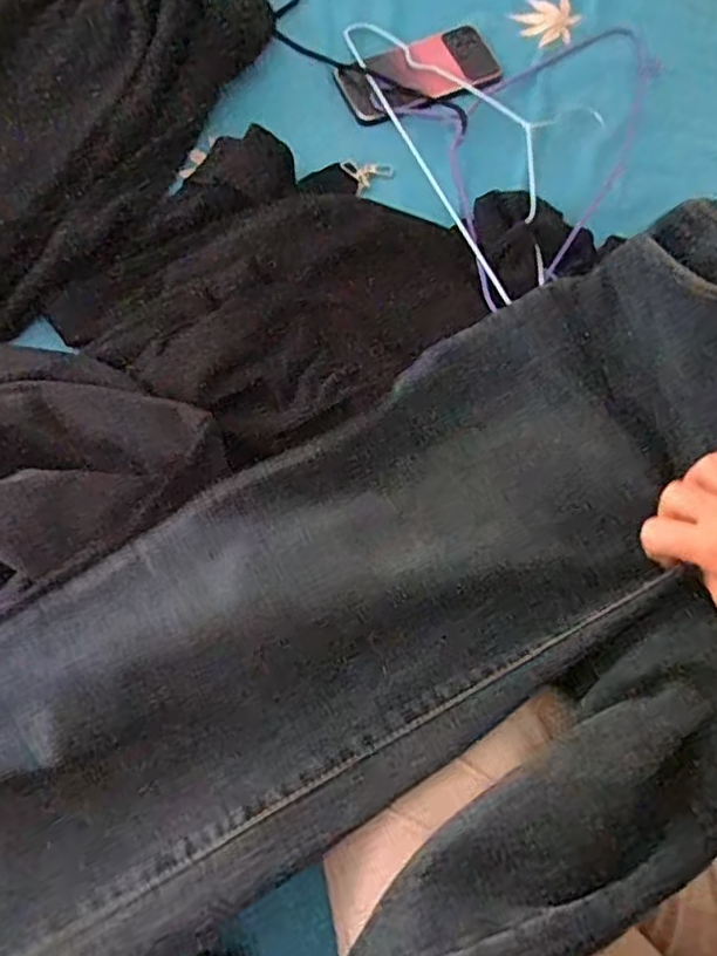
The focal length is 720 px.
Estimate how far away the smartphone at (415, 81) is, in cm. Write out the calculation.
Opposite edges: (343, 100), (492, 52)
Physical size parallel to the image plane ~ 15.6 cm
Apparent size = sqrt((492 - 343)**2 + (100 - 52)**2) = 157 px
Distance from the camera = focal length * physical size / apparent size = 720 * 15.6 / 157 = 71.5 cm
